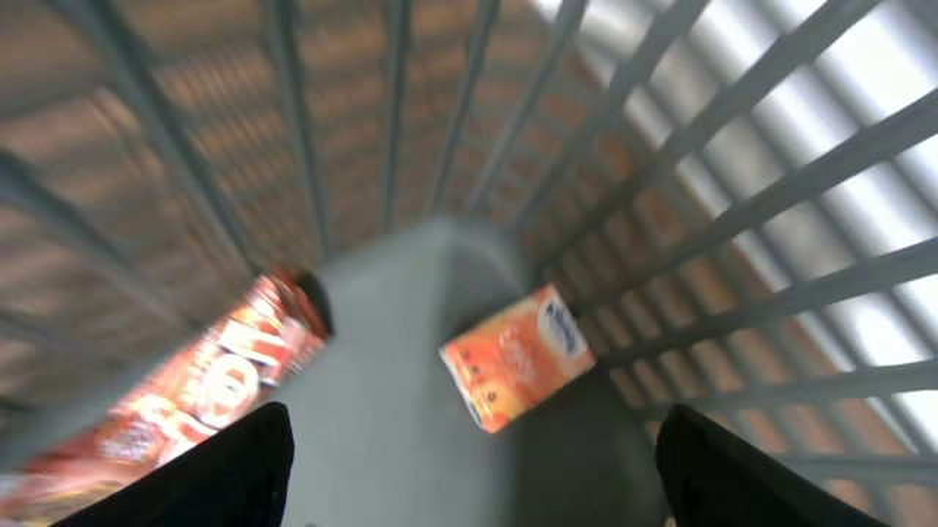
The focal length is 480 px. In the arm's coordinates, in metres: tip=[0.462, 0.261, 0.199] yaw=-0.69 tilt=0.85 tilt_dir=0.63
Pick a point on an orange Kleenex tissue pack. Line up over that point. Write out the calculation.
Orange Kleenex tissue pack: at (519, 357)
Going straight down, the gripper lands at: (382, 439)
Gap right in the image ≈ 0.066 m
Gap up in the image ≈ 0.041 m
Image right, in the arm's axes = (cos(yaw), sin(yaw)) = (cos(-0.69), sin(-0.69)) = (0.771, -0.637)
Image up, in the arm's axes = (-sin(yaw), cos(yaw)) = (0.637, 0.771)
Move = gap right × image right + gap up × image up = 0.066 × (0.771, -0.637) + 0.041 × (0.637, 0.771) = (0.077, -0.010) m
Target = tip + move = (0.462, 0.261) + (0.077, -0.010) = (0.539, 0.251) m
Distance to move = √(0.077² + (-0.010)²) = 0.078 m
Lined up before the move (within 0.02 m)? 0.078 ≥ 0.02, so no
